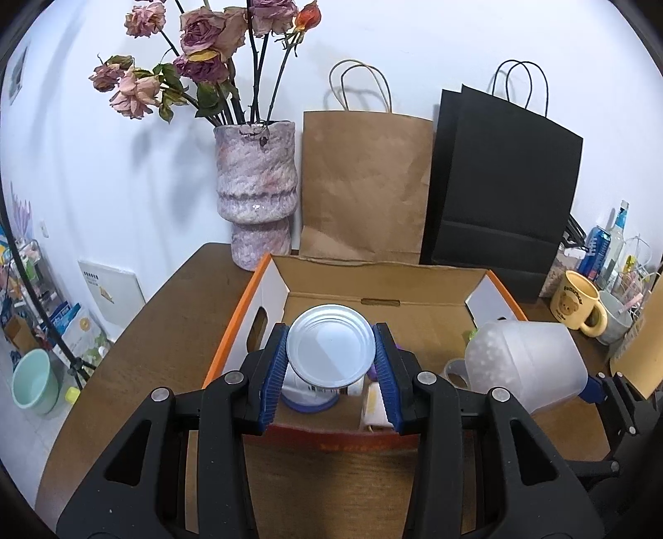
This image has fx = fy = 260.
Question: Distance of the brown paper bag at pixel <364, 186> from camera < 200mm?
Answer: no

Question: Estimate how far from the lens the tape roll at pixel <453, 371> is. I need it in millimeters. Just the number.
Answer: 245

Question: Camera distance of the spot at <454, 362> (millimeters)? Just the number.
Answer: 242

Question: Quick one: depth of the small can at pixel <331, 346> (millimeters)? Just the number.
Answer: 110

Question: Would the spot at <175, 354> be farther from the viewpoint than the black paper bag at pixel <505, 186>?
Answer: no

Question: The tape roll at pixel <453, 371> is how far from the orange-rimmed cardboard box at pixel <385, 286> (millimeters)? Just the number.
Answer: 153

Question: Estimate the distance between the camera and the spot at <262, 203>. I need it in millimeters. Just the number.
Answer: 344

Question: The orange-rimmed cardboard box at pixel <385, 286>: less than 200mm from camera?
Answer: no

